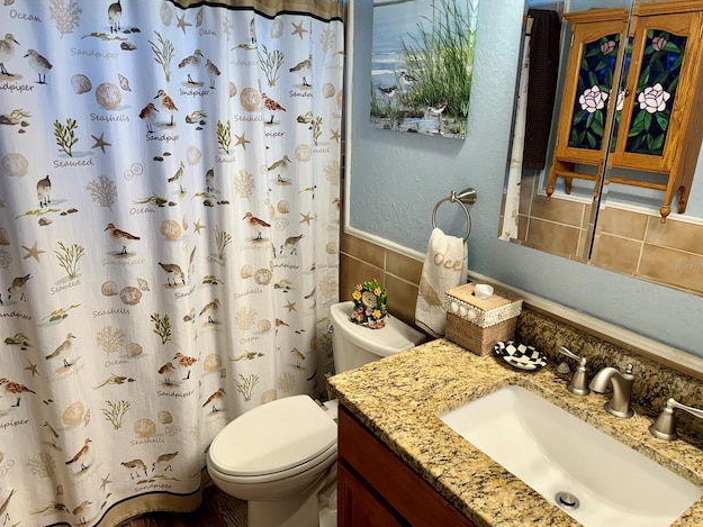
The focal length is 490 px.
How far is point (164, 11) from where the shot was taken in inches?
56.3

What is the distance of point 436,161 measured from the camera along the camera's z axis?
5.00ft

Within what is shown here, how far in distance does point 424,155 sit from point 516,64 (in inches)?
15.4

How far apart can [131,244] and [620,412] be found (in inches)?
56.1

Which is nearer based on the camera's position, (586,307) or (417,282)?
(586,307)

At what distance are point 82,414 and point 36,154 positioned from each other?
83 cm

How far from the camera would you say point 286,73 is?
1688mm

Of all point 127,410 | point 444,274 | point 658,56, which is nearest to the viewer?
point 658,56

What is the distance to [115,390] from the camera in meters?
1.67

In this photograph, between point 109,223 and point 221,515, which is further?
point 221,515

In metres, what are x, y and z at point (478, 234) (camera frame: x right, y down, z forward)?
(0.38, -0.09, 1.46)

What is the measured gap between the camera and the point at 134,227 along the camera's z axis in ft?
5.06

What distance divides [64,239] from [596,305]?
1479mm

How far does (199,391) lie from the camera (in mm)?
1829

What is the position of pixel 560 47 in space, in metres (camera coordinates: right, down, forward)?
(0.50, -0.52, 1.17)

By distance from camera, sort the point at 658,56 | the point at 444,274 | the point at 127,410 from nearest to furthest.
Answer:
1. the point at 658,56
2. the point at 444,274
3. the point at 127,410

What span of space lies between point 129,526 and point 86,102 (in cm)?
152

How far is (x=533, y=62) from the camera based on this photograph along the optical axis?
4.02 feet

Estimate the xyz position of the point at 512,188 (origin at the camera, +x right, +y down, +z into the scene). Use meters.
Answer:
(0.44, -0.20, 1.33)

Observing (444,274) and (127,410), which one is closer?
(444,274)

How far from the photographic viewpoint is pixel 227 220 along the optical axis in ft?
5.53

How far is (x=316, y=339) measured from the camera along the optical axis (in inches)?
82.4

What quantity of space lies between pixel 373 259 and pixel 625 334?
0.92m
